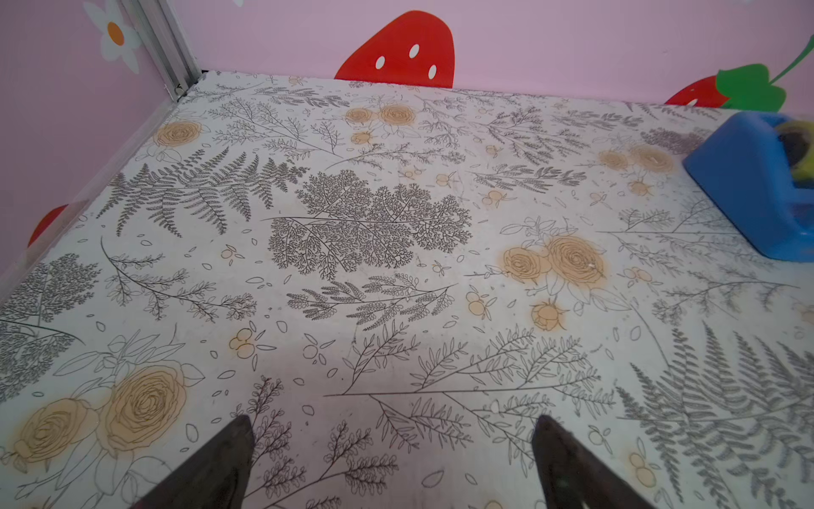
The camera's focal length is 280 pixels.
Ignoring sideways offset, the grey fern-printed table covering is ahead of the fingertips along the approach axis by 10.8 cm.
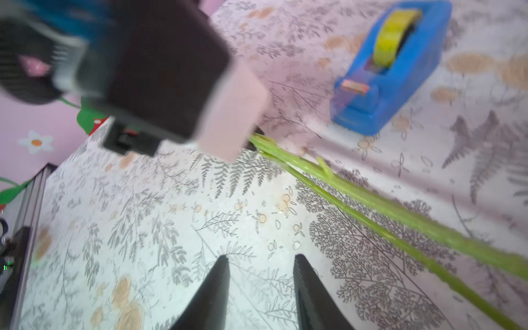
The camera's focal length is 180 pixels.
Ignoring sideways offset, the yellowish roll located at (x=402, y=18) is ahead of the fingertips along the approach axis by 12.6 cm.
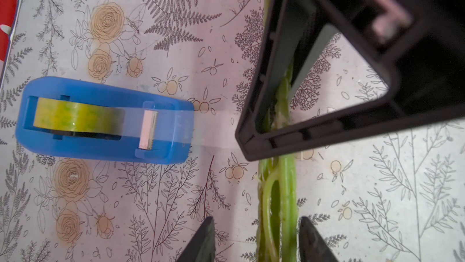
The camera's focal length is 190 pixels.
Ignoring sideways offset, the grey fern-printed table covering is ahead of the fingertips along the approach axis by 14.7 cm.
